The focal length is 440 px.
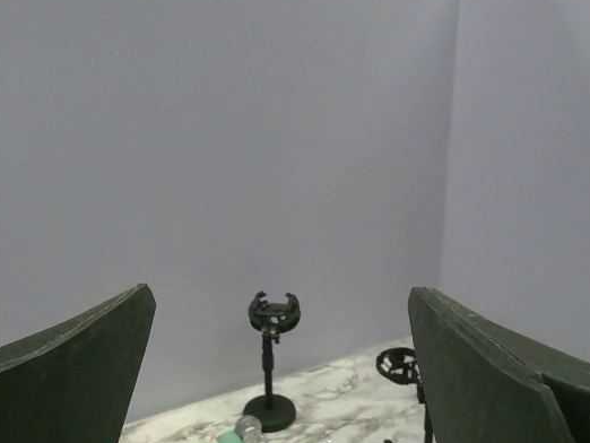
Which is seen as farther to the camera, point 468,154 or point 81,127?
point 468,154

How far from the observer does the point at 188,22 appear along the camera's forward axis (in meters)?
0.802

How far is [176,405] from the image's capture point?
3.046 ft

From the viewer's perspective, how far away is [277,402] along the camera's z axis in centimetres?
90.7

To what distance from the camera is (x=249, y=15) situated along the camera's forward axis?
33.53 inches

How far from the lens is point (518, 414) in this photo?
0.243ft

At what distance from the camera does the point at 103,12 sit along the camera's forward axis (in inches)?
29.06

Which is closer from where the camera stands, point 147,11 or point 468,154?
point 147,11

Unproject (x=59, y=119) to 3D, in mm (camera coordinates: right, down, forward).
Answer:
(-385, -167, 734)

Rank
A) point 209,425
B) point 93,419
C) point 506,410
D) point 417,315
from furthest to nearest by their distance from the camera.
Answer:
point 209,425
point 417,315
point 93,419
point 506,410

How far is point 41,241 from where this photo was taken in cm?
75.1

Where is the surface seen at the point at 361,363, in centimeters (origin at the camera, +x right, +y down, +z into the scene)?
(16.6, 35.5, 108.9)

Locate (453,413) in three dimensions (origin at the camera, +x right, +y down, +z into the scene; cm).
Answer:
(3.9, 4.7, 10.5)

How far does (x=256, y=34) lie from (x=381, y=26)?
0.304 meters

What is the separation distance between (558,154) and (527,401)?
100.9cm

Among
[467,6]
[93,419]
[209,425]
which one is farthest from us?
[467,6]

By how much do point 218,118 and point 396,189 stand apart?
0.483 m

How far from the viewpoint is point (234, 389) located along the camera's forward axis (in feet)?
3.245

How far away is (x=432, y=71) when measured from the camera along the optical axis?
1.085 m

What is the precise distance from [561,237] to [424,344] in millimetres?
960

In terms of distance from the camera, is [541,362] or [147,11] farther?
[147,11]

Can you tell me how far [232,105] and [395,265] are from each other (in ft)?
1.924

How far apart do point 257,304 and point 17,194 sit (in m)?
0.461
